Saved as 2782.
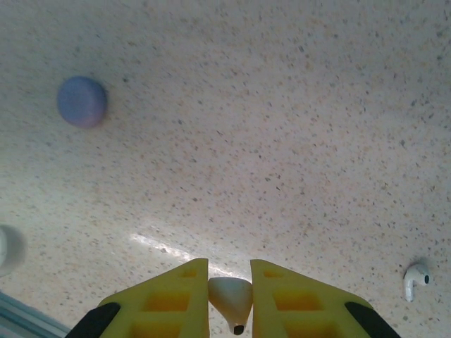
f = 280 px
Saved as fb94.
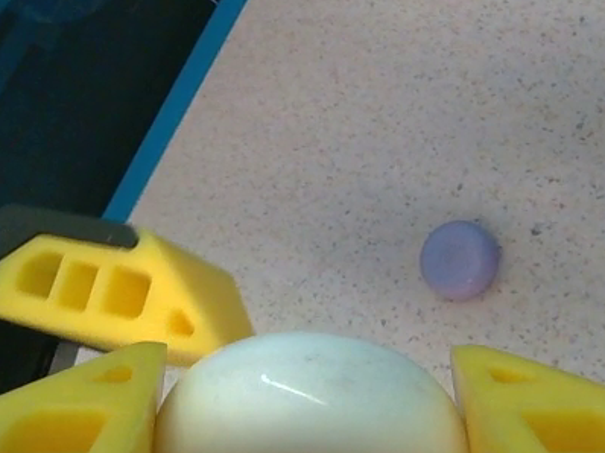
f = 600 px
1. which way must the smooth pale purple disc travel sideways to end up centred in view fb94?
Left.
